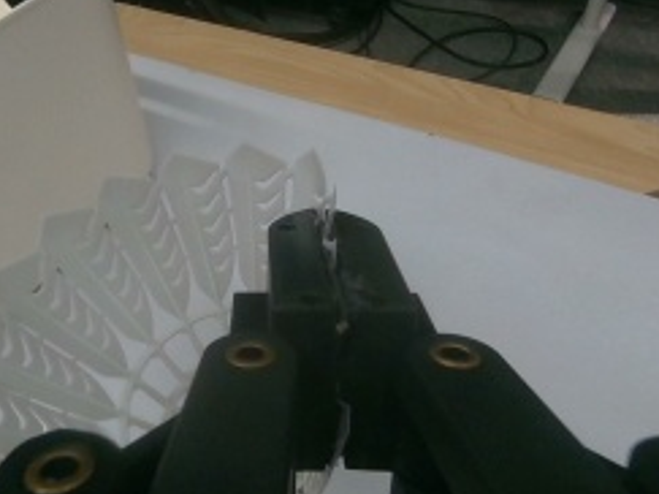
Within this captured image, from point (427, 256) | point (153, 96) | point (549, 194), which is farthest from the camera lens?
point (153, 96)

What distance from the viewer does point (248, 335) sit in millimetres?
76

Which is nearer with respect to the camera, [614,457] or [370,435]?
[370,435]

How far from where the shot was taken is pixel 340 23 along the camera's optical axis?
163.9 centimetres

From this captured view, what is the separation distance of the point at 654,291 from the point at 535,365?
0.255 ft

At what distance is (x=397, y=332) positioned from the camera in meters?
0.08

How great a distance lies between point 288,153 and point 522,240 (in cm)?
15.2

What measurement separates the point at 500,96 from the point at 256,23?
3.922 feet

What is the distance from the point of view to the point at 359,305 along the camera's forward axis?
8.2 centimetres

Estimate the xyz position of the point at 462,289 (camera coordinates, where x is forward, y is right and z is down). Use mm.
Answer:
(316, 67, 22)

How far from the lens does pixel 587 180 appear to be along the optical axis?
0.36 m

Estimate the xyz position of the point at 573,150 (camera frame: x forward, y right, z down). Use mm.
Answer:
(413, 161, -65)

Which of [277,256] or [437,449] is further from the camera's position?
[277,256]

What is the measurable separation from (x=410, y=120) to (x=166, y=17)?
0.919ft

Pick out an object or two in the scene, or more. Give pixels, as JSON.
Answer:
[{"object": "white shuttlecock", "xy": [134, 299]}]

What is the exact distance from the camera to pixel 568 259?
0.33m

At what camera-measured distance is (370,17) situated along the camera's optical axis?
5.535 ft

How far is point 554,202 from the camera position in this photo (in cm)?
35.4
